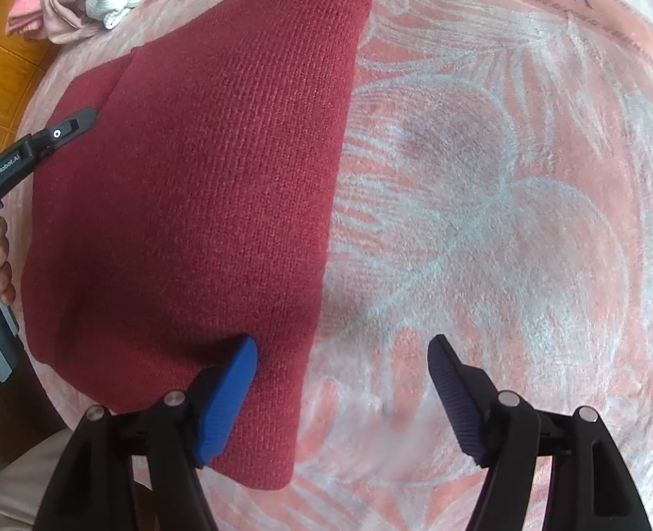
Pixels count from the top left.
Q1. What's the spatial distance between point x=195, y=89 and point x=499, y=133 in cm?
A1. Roughly 15.6 centimeters

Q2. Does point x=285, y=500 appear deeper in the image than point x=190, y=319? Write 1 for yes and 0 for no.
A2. 1

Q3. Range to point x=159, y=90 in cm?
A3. Roughly 11.8 centimeters

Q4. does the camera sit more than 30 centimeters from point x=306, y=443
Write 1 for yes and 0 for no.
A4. 0

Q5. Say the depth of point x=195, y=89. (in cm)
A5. Roughly 11.0 centimeters

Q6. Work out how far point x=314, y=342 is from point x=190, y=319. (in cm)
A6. Roughly 6.5 centimeters

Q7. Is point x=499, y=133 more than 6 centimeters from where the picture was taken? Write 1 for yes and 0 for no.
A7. 1

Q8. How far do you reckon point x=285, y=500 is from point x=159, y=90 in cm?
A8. Roughly 24.7 centimeters

